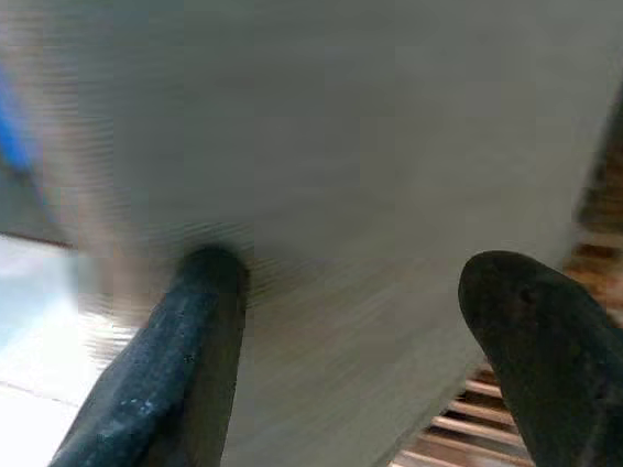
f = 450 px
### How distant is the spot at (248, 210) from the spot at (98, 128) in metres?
0.034 metres

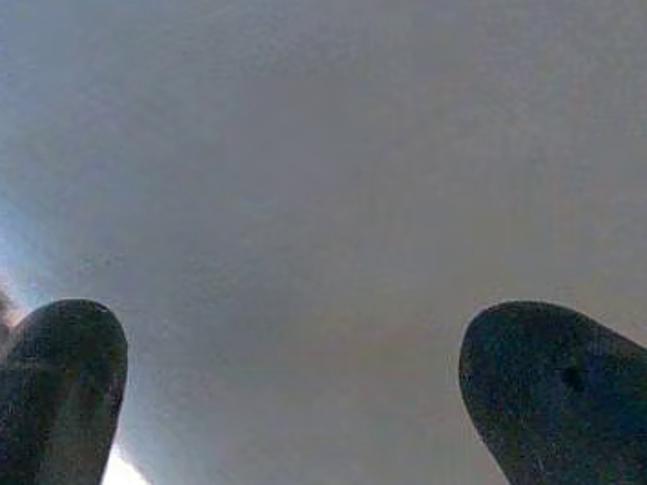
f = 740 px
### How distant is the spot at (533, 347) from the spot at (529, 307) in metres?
0.014 metres

